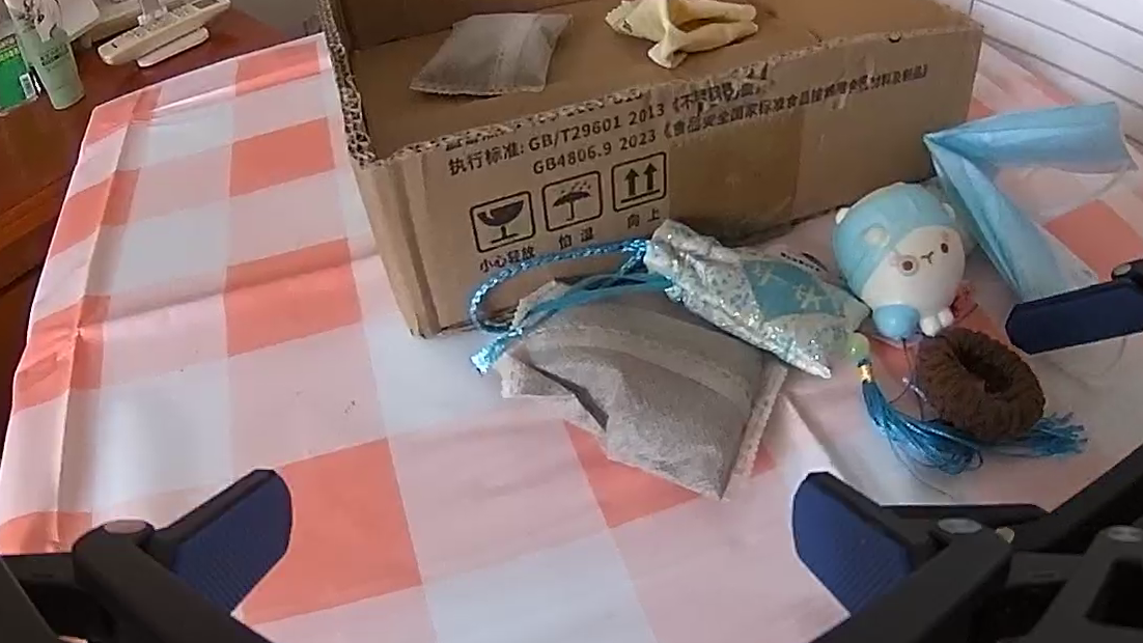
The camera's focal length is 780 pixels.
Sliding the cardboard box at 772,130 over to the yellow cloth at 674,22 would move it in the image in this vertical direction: up.
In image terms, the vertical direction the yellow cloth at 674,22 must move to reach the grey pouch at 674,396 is down.
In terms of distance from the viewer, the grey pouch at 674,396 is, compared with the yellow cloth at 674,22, closer.
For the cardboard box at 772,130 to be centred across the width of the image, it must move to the left.
